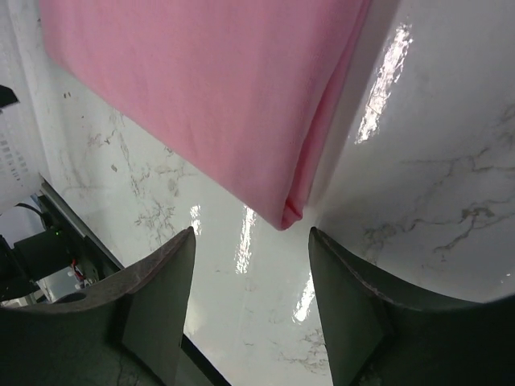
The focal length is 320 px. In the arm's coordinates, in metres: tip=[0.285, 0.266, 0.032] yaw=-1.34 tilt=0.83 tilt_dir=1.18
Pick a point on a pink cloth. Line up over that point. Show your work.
Pink cloth: at (233, 82)
Where the gripper would land: (280, 220)
Offset right in the image ≈ -0.016 m
Offset up in the image ≈ 0.068 m
Image right, in the arm's axes = (cos(yaw), sin(yaw)) = (cos(-1.34), sin(-1.34)) = (0.229, -0.973)
Image up, in the arm's axes = (-sin(yaw), cos(yaw)) = (0.973, 0.229)
Move = offset right * image right + offset up * image up = -0.016 * (0.229, -0.973) + 0.068 * (0.973, 0.229) = (0.062, 0.031) m
Goal = tip + move = (0.285, 0.266) + (0.062, 0.031) = (0.347, 0.297) m
Distance to move = sqrt(0.062^2 + 0.031^2) = 0.069 m
Lined up to begin with (within 0.02 m)? 0.069 >= 0.02, so no
